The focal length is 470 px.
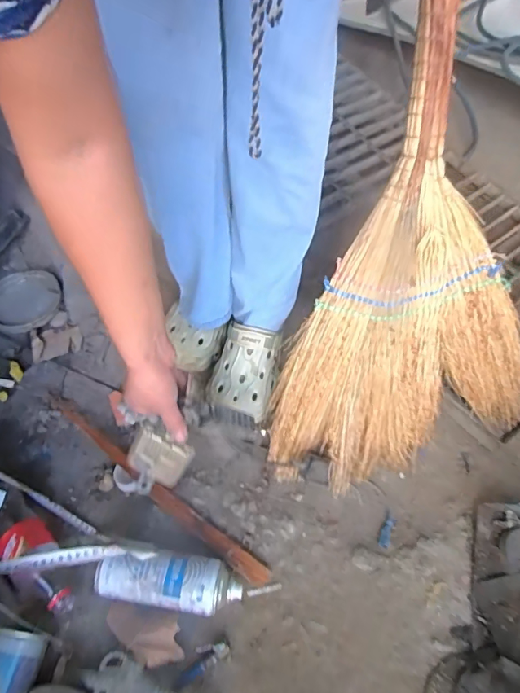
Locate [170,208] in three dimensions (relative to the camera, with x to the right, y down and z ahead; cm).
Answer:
(-10.1, -15.5, 52.6)

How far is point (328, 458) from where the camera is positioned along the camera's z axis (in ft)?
2.220

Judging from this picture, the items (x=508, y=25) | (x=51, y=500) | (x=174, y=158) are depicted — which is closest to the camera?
(x=174, y=158)

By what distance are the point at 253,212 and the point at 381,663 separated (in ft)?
1.942

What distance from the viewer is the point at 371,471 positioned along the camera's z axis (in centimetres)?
72.1

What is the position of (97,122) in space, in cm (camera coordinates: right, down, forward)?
(-10.9, -15.1, 31.3)

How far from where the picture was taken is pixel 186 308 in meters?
0.720

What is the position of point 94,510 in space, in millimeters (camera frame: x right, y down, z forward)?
(-246, 245, 690)

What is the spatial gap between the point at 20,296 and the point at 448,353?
770 mm

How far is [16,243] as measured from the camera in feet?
3.120

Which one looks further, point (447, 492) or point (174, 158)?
point (447, 492)

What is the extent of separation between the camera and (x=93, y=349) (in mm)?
840

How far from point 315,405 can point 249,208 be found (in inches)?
11.51

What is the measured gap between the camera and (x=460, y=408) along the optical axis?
0.760 meters

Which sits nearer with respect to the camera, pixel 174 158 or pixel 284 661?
pixel 174 158

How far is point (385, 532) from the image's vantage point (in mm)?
667

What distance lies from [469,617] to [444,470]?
0.672ft

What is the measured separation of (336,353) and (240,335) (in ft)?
0.520

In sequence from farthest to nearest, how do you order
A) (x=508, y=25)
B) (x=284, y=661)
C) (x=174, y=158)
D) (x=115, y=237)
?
(x=508, y=25) > (x=284, y=661) > (x=174, y=158) > (x=115, y=237)

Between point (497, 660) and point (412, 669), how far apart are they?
10.0 cm

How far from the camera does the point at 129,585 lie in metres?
0.577

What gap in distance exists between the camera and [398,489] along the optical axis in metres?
0.711

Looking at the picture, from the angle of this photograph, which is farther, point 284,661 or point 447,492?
point 447,492
